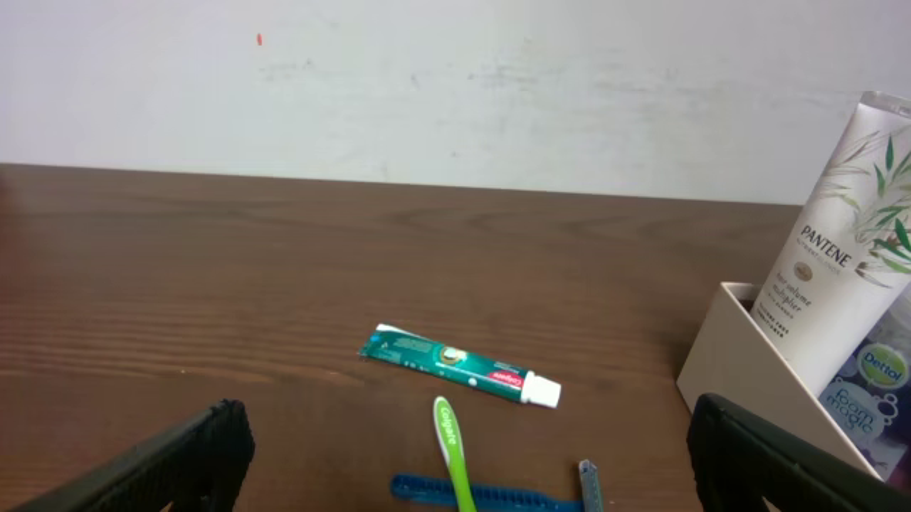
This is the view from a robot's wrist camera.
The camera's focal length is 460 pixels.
<question>Going to the white tube after the green packet at [396, 347], would the gripper head right or left?</question>
<answer>right</answer>
<question>Which of the green packet at [396, 347] or the white tube could be slid right, as the camera sees it, without getting any closer to the other?</question>
<answer>the white tube</answer>
<question>Suppose a depth sensor read the white tube as exactly as far away as the green packet at [396, 347], and the reading for the green packet at [396, 347] was accurate. Was the reading for the white tube too high or too low?</question>
<answer>too high</answer>
<question>In a depth map where nearer surfaces are rendered brighter, which of the green packet at [396, 347] or the white tube would appear brighter?</question>
<answer>the white tube</answer>
